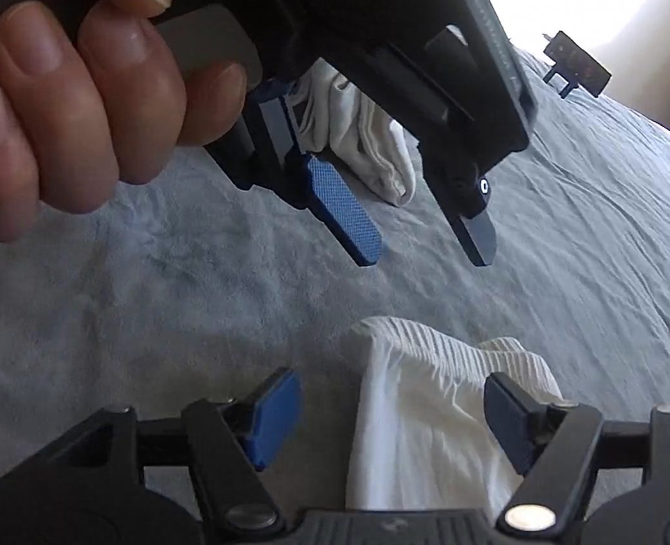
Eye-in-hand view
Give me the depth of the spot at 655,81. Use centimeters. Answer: ~185.0 centimeters
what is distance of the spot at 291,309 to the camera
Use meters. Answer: ~0.240 meters
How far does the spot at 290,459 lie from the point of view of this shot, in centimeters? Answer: ~18.6 centimeters
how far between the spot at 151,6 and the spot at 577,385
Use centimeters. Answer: ~32.1 centimeters
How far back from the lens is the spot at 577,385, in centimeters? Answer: ~29.1 centimeters
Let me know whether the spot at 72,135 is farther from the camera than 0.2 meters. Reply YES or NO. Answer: NO
